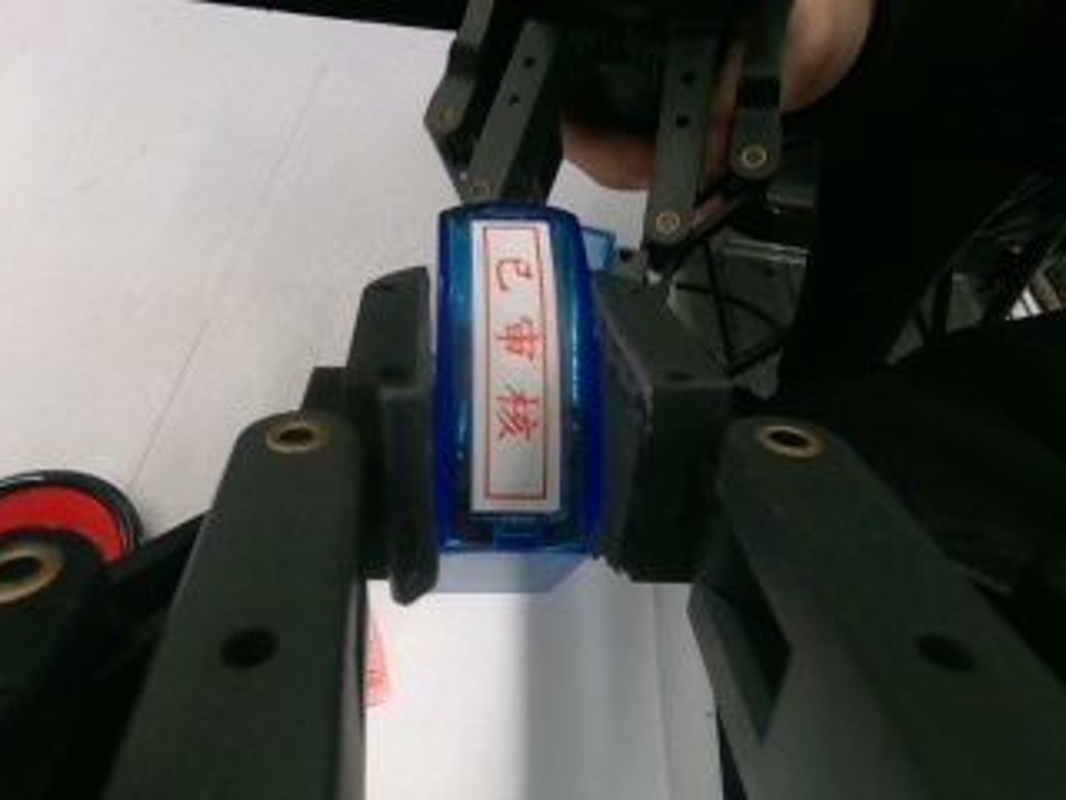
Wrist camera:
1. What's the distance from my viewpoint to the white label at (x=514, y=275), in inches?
4.2 inches
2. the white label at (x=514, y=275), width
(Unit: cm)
1.2 centimetres
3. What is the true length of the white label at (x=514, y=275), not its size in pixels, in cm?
4.4 centimetres
